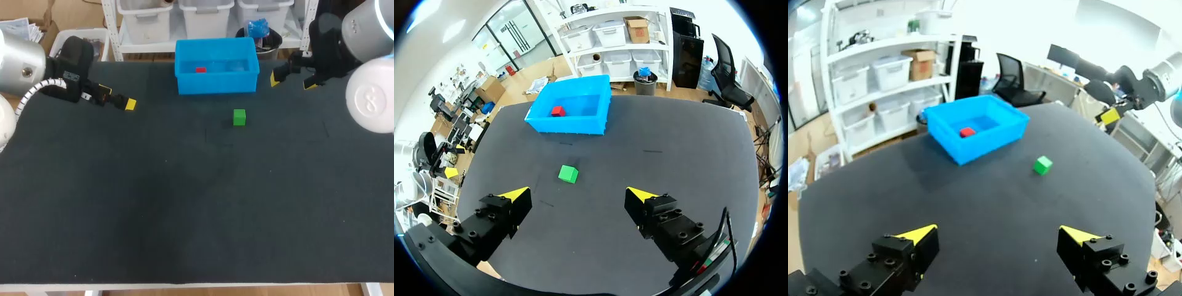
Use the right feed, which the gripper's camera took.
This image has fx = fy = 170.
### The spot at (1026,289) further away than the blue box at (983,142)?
Nope

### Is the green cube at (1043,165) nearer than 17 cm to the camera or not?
Nope

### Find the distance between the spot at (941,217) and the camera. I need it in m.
Around 0.256 m

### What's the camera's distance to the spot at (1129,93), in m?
Around 0.257 m

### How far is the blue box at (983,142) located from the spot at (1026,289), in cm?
Around 30.0 cm

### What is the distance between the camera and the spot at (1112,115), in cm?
Around 26.1 cm

